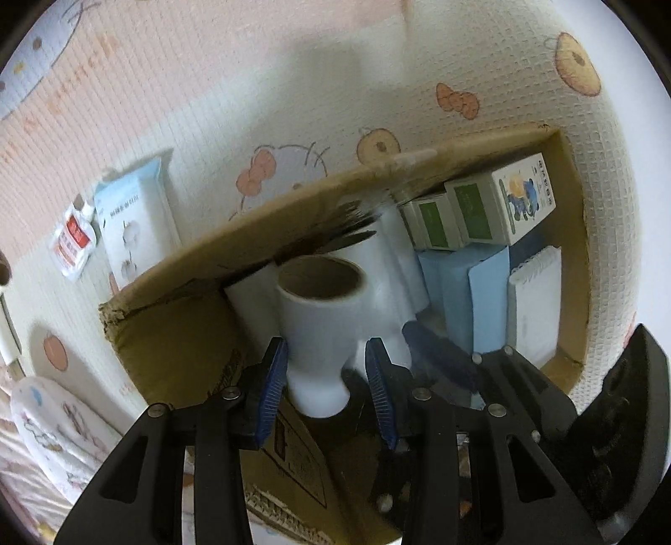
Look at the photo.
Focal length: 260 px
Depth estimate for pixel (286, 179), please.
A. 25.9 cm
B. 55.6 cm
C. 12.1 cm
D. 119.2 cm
A
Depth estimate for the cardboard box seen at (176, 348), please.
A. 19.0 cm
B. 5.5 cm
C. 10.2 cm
C
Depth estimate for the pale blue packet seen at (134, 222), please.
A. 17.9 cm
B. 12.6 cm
A
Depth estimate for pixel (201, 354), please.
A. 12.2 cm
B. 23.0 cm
A
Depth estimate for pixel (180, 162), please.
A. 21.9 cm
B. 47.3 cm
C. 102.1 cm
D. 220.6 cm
A
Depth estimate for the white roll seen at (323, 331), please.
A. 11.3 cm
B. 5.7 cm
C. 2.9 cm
A
